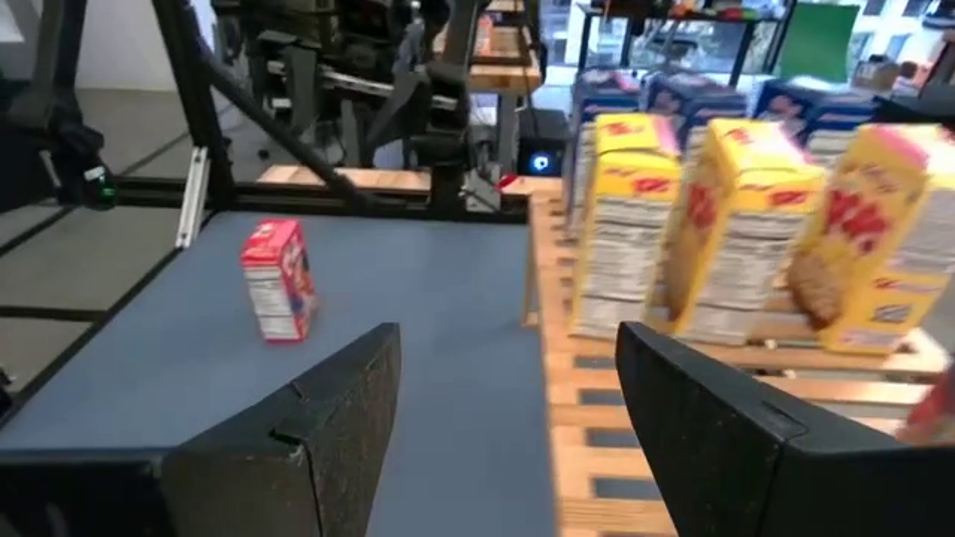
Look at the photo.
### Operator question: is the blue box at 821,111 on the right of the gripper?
yep

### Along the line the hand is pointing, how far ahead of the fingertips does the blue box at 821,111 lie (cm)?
roughly 26.5 cm

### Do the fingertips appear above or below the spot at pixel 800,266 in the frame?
below

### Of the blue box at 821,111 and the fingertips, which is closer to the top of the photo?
the blue box at 821,111

